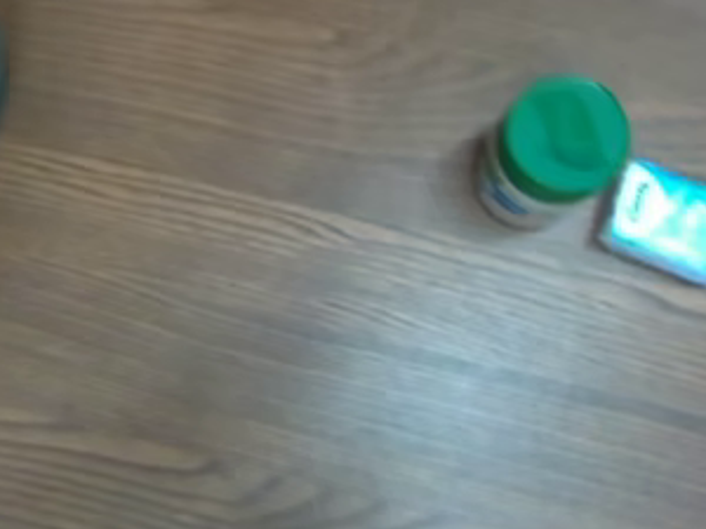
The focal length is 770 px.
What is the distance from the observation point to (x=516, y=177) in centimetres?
40.8

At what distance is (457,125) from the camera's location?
1.608 feet

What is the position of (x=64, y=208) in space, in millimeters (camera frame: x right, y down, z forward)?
(-181, -35, 471)

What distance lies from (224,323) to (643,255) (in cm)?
25.2

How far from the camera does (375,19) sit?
19.81 inches

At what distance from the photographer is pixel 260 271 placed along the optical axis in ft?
1.53

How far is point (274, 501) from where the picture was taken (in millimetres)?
442

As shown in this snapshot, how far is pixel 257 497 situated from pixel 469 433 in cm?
12.9

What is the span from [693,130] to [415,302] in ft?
0.69

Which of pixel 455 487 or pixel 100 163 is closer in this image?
pixel 455 487

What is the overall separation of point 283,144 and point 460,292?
0.473 feet

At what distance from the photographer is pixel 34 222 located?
1.538ft

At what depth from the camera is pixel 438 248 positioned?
0.47 metres

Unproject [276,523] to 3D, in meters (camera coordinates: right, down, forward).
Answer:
(-0.044, 0.149, 0.440)

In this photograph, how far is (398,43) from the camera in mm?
500

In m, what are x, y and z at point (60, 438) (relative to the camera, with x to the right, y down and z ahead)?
(-0.174, 0.103, 0.444)

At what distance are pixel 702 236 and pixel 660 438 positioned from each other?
121 mm

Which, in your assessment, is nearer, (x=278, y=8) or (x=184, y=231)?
(x=184, y=231)

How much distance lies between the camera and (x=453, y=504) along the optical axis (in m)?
0.45

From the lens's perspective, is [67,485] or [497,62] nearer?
[67,485]

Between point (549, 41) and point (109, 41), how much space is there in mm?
288
